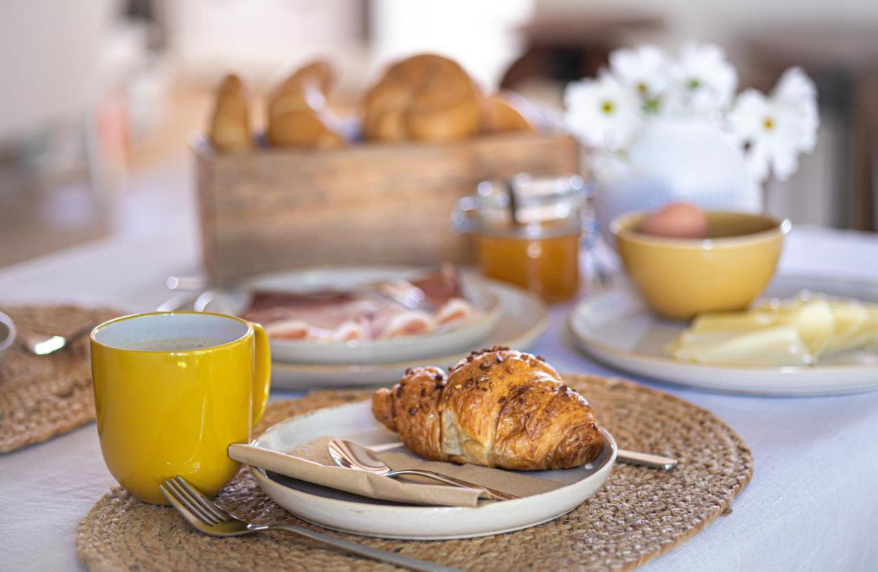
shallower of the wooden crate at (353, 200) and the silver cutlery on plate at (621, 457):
silver cutlery on plate
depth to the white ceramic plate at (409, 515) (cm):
77.3
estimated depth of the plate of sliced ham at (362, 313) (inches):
43.5
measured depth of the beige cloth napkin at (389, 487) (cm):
78.2
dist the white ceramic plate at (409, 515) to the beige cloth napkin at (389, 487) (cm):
1.9
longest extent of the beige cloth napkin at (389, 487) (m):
0.178
